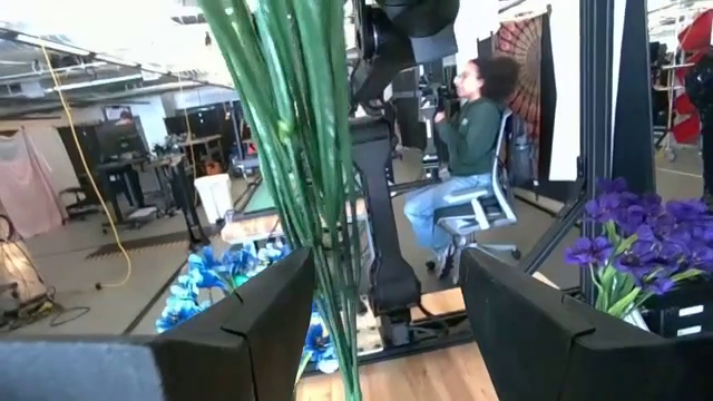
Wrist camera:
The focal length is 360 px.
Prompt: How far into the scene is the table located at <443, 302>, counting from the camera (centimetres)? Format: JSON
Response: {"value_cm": 75.8}

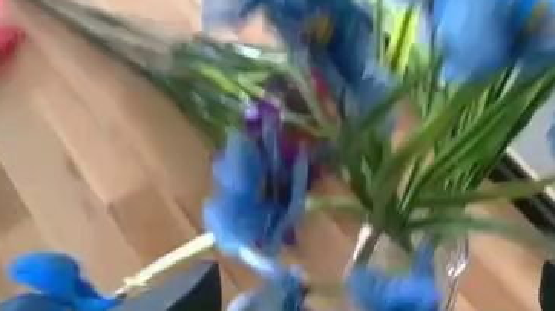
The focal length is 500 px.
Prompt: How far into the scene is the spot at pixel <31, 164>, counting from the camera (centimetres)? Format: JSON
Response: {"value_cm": 40.2}

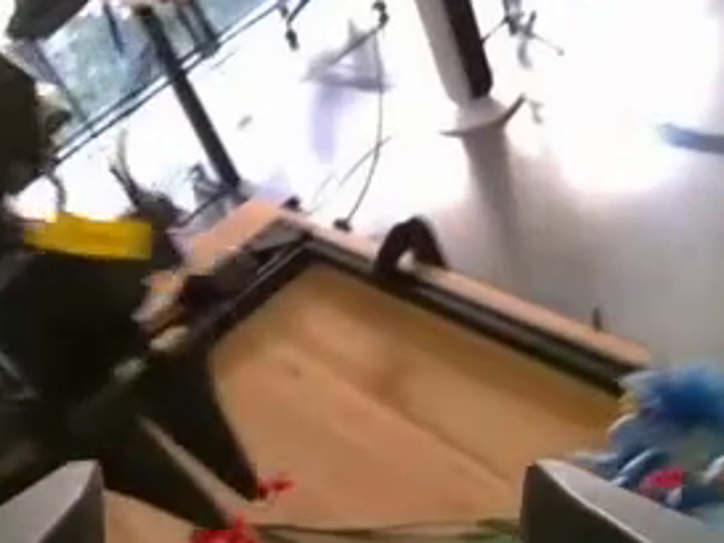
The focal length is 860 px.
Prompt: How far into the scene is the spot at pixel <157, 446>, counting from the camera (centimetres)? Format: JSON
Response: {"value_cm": 34.8}

